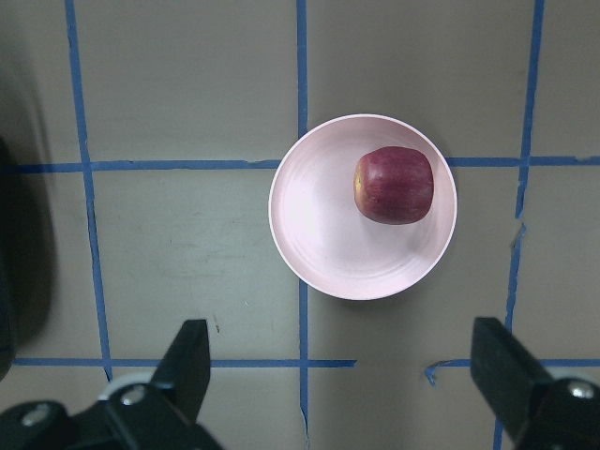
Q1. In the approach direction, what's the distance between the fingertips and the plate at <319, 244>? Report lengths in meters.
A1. 0.32

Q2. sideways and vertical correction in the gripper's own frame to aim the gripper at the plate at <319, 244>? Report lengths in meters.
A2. 0.01 to the left, then 0.05 down

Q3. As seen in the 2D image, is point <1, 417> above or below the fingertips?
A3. Below.

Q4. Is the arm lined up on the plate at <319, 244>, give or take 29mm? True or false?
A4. False.

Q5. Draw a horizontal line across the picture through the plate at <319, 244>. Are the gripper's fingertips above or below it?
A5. Below.

